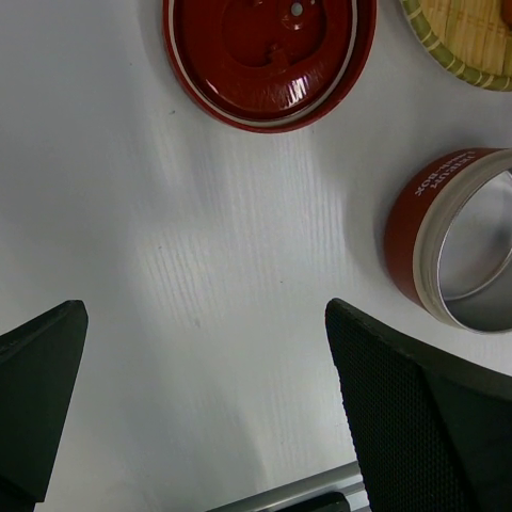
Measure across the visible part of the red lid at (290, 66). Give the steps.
Real size ~ 10.7 cm
Opposite edges: (173, 66), (362, 66)
Size in pixels = 362 - 173 = 189 px
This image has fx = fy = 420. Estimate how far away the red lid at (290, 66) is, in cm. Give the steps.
Depth = focal length * real size / size in pixels = 420 * 10.7 / 189 = 23.8 cm
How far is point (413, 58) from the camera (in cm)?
25.3
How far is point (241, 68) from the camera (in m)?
0.230
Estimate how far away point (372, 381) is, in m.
0.106
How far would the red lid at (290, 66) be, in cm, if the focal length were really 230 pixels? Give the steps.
Depth = focal length * real size / size in pixels = 230 * 10.7 / 189 = 13.0 cm
